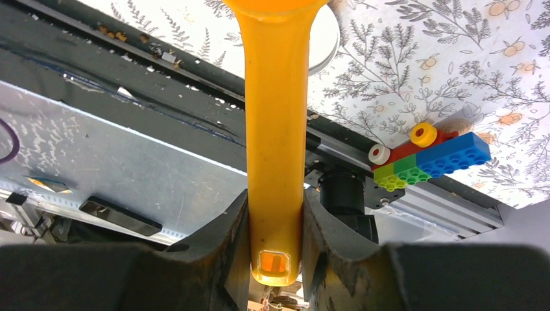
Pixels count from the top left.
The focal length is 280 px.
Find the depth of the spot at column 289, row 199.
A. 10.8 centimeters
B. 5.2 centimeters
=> A.
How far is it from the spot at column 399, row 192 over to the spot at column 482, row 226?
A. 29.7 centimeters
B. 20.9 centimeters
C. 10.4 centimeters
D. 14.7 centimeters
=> B.
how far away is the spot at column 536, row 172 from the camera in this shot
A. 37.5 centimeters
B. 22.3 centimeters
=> A.
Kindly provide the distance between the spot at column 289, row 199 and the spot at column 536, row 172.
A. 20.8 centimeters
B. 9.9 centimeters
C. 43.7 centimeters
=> C.
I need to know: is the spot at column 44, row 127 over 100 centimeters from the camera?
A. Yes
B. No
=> B.
